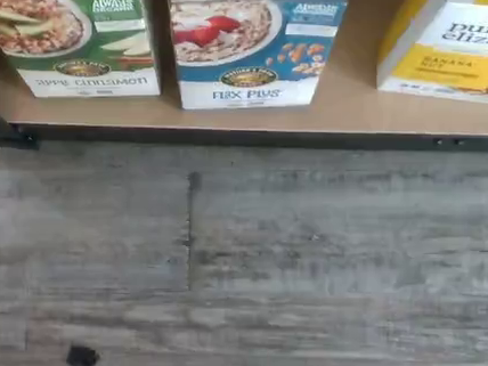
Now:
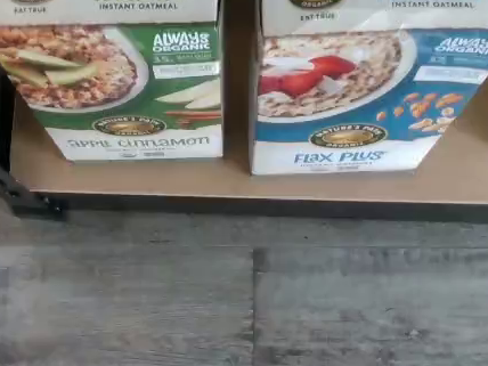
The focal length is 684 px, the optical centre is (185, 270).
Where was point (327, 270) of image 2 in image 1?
[248, 189]
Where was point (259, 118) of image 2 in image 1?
[179, 62]
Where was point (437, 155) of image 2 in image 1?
[323, 93]
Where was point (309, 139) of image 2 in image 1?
[220, 79]
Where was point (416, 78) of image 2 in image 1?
[287, 32]
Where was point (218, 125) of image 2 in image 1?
[151, 69]
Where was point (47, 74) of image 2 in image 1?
[16, 28]
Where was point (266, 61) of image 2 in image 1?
[174, 19]
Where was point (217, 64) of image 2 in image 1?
[142, 21]
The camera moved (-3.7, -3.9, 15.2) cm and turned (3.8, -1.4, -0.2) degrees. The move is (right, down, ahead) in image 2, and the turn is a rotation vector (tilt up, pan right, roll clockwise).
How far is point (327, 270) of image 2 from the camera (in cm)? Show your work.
Match in image 1: (248, 189)
Lens distortion: small
Without the rotation = (248, 189) rotated by (-3.8, 1.4, 0.2) degrees = (265, 235)
Shift in x = 265 - 327 = -62 px
Pixels from centre = 265 - 185 = 80 px
Depth = (focal length · move right - pixels from centre · move ahead) / shift = (684 · (-3.7) - 80 · 15.2) / (-62) = (-2530.8 - 1216) / (-62) = -3746.8 / (-62) = 60.4 cm
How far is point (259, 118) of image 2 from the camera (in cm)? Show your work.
Match in image 1: (179, 62)
Lens distortion: small
Without the rotation = (179, 62) rotated by (-3.8, 1.4, 0.2) degrees = (196, 111)
Shift in x = 196 - 259 = -63 px
Pixels from centre = 196 - 185 = 11 px
Depth = (focal length · move right - pixels from centre · move ahead) / shift = (684 · (-3.7) - 11 · 15.2) / (-63) = (-2530.8 - 167.2) / (-63) = -2698 / (-63) = 42.8 cm
